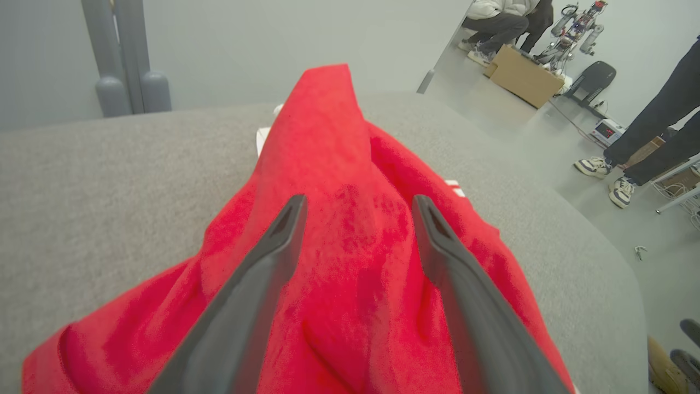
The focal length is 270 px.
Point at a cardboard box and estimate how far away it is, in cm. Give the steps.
Pixel: (514, 71)
Opposite edges: (494, 59), (552, 96)
Span in pixels = √((552 - 494)² + (96 - 59)²) = 69 px
True span ≈ 59.3 cm
Distance from the camera = focal length × true span / span in pixels = 270 × 59.3 / 69 = 232.0 cm
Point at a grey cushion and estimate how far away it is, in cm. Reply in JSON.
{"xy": [117, 185], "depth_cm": 16.8}
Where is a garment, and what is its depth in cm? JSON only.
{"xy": [100, 353], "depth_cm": 10.1}
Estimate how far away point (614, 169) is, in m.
1.677
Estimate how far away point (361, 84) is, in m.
0.835
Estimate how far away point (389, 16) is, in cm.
70.4
